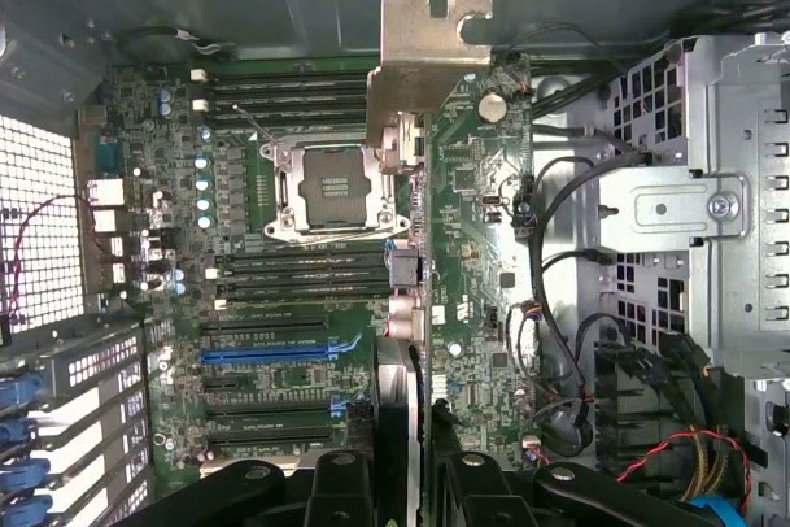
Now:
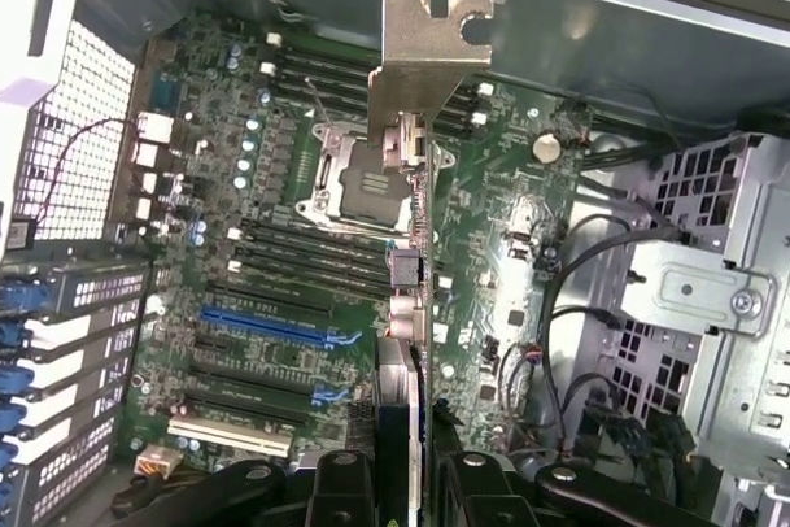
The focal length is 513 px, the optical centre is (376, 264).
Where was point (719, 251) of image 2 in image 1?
[683, 162]
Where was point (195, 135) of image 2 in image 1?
[149, 189]
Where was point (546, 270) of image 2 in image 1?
[524, 226]
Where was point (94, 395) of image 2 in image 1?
[121, 462]
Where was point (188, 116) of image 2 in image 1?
[137, 172]
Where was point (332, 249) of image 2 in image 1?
[311, 262]
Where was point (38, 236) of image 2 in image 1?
[16, 330]
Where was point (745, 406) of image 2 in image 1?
[749, 307]
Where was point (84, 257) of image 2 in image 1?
[72, 336]
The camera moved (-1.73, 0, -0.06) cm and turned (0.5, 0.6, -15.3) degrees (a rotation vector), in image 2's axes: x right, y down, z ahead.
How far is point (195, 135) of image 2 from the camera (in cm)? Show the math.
Match in image 1: (149, 189)
Lens distortion: small
With the camera's turn undone = (149, 189) rotated by (-0.5, -0.6, 15.3) degrees = (170, 135)
Disparity in x = 170 - 195 = -25 px
Pixels from centre = 170 - 376 = -206 px
Depth = (focal length * move right - pixels from centre * move ahead) / disparity = (513 * (-1.73) - (-206) * (-0.06)) / (-25) = (-887.49 - 12.36) / (-25) = -899.85 / (-25) = 36.0 cm
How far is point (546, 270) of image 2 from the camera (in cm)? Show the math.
Match in image 1: (524, 226)
Lens distortion: small
With the camera's turn undone = (524, 226) rotated by (-0.5, -0.6, 15.3) degrees = (522, 270)
Disparity in x = 522 - 546 = -24 px
Pixels from centre = 522 - 376 = 146 px
Depth = (focal length * move right - pixels from centre * move ahead) / disparity = (513 * (-1.73) - 146 * (-0.06)) / (-24) = (-887.49 - (-8.76)) / (-24) = -878.73 / (-24) = 36.6 cm
